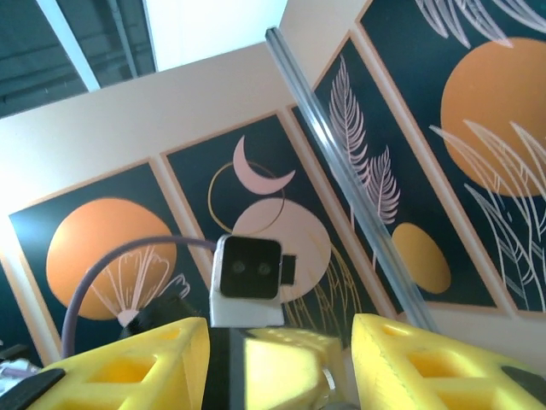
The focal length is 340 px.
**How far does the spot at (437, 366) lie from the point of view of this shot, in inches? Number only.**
2.8

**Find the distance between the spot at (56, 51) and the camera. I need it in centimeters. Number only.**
266.3

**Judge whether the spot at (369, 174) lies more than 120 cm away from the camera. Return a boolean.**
false

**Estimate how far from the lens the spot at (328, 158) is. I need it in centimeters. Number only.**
89.7

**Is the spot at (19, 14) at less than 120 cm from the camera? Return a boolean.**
false

